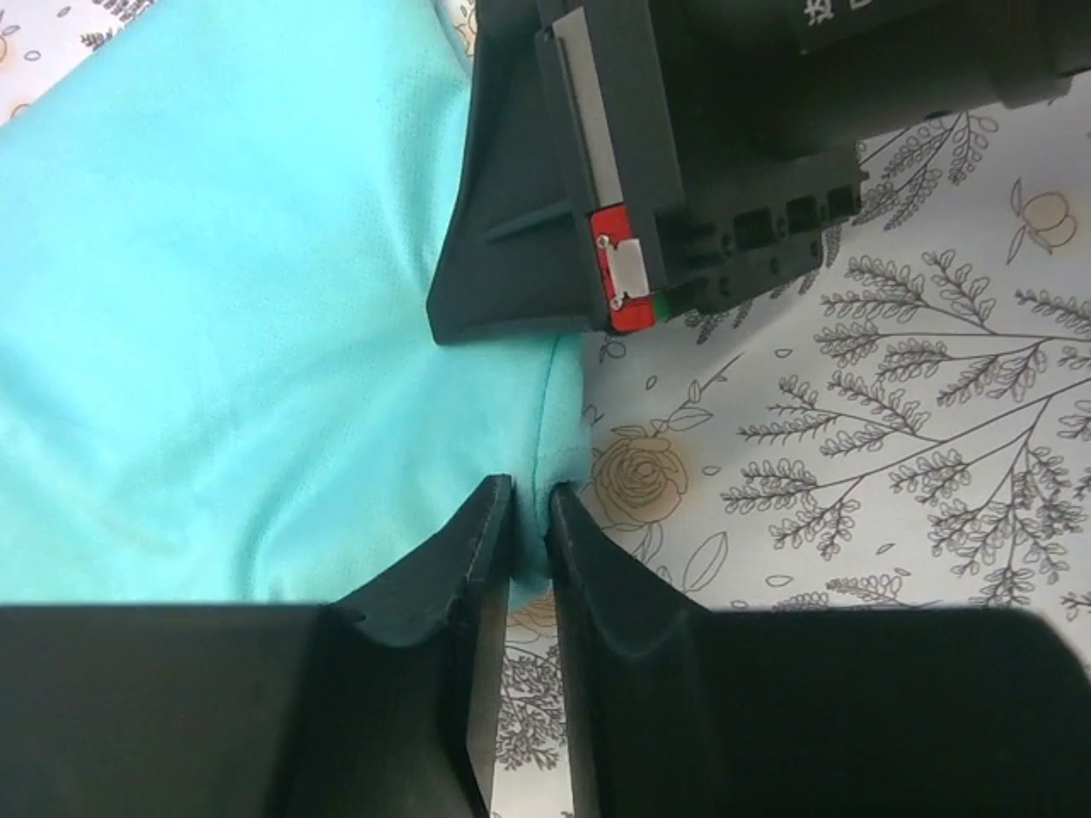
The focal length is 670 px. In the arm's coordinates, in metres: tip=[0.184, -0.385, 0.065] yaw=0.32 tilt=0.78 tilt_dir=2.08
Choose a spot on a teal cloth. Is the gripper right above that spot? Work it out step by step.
Teal cloth: at (241, 421)
Spot straight below the gripper: (526, 495)
Offset right in the picture ≈ -0.090 m
Offset up in the picture ≈ 0.011 m
Picture right, in the arm's axes = (cos(yaw), sin(yaw)) = (cos(0.32), sin(0.32)) = (0.949, 0.315)
Picture up, in the arm's axes = (-sin(yaw), cos(yaw)) = (-0.315, 0.949)
Move = offset right × picture right + offset up × picture up = -0.090 × (0.949, 0.315) + 0.011 × (-0.315, 0.949) = (-0.089, -0.018) m
Target = tip + move = (0.184, -0.385) + (-0.089, -0.018) = (0.095, -0.403) m
Length of the move = √((-0.089)² + (-0.018)²) = 0.091 m
Lined up (within 0.02 m)? 0.091 ≥ 0.02, so no
